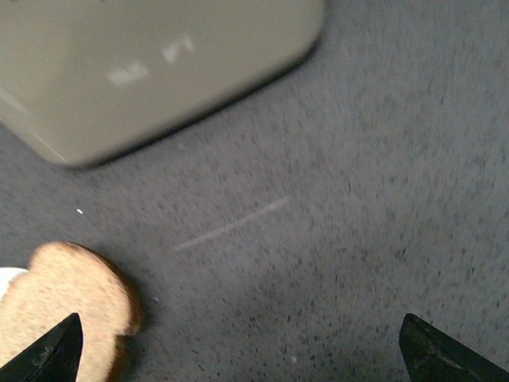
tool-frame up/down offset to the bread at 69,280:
down: 7.4 cm
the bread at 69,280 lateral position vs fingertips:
left: 9.1 cm
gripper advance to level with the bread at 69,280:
11.9 cm
